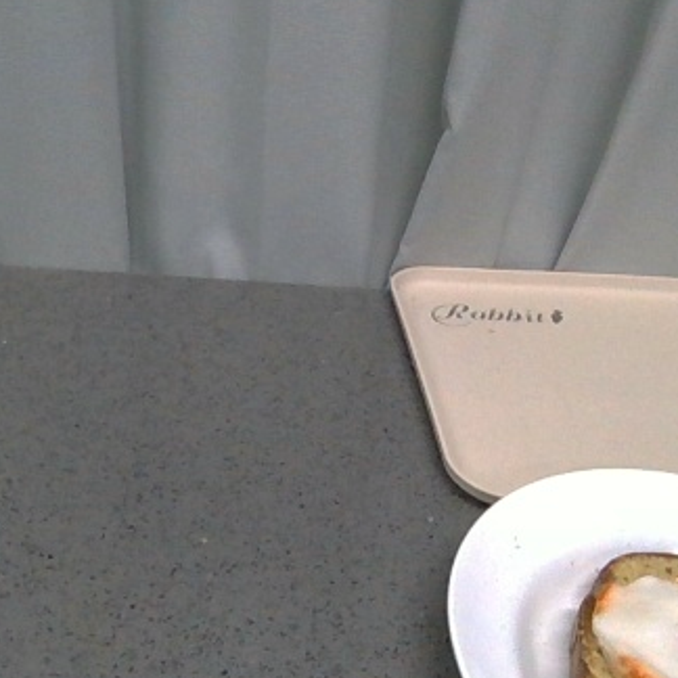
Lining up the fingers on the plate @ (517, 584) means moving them 10.7 centimetres to the right and 19.7 centimetres down.
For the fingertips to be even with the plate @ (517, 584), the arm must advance 20.1 centimetres.
